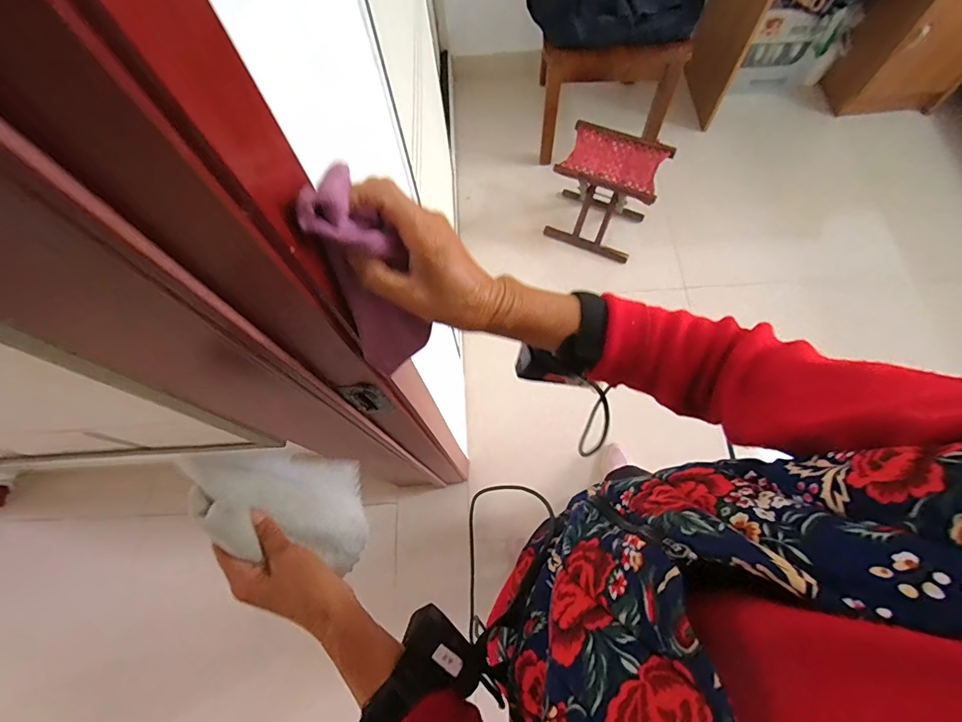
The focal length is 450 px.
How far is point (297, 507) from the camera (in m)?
0.43
